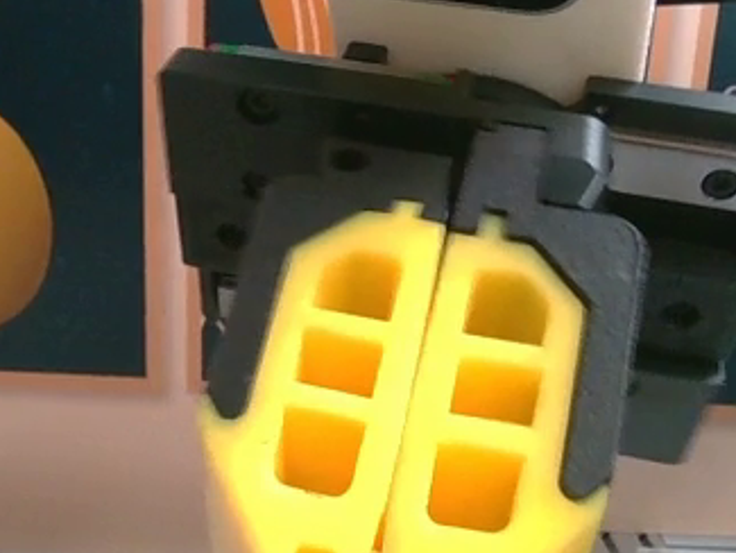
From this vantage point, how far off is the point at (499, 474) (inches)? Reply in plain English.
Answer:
Roughly 4.3 inches from the viewpoint.
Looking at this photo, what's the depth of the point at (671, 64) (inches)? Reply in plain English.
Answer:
Around 25.0 inches.
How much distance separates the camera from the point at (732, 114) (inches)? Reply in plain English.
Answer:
That's 5.6 inches.
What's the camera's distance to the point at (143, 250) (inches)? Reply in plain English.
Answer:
I'd estimate 25.8 inches.
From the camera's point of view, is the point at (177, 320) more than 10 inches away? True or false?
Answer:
True.
